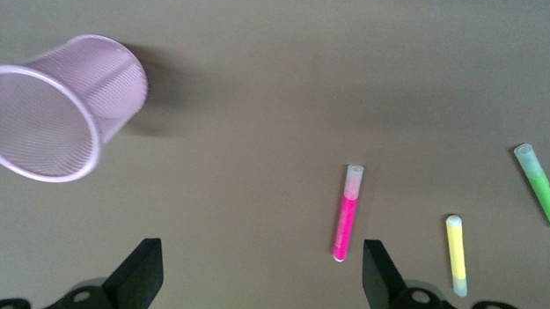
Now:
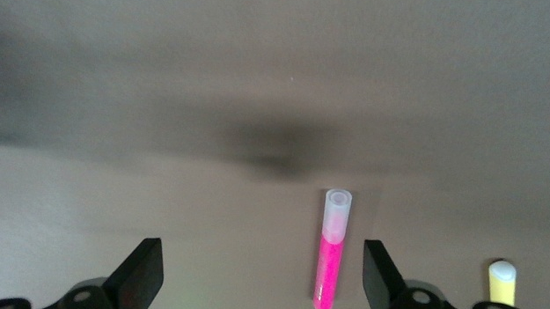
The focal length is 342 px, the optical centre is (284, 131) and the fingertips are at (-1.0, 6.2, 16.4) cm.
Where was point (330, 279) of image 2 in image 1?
[347, 230]
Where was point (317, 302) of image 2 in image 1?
[336, 250]
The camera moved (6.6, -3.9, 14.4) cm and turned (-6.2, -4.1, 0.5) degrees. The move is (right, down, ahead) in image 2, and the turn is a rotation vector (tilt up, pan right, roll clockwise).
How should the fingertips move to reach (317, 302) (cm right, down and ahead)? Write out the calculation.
Same point in image 1: (336, 250)
Lens distortion: small
With the camera's turn undone = (336, 250) rotated by (6.2, 4.1, -0.5) degrees = (360, 211)
Disparity in y = 211 − 302 = -91 px
Pixels from centre = 211 − 131 = 80 px
Depth = (focal length × move down − pixels from centre × move ahead) ÷ disparity = (342 × (-3.9) − 80 × 14.4) ÷ (-91) = (-1333.8 − 1152) ÷ (-91) = -2485.8 ÷ (-91) = 27.3 cm
Right of the camera = (x − centre x) × depth ÷ focal length = (317 − 284) × 27.3 ÷ 342 = 2.6 cm
Down from the camera = (y − centre y) × depth ÷ focal length = (302 − 131) × 27.3 ÷ 342 = 13.7 cm
From the fingertips = (right, down, depth) − fingertips = (2.6, 13.7, 27.3) − (-1.0, 6.2, 16.4) = (3.6, 7.5, 10.9) cm
Is that point where the fingertips would close? no
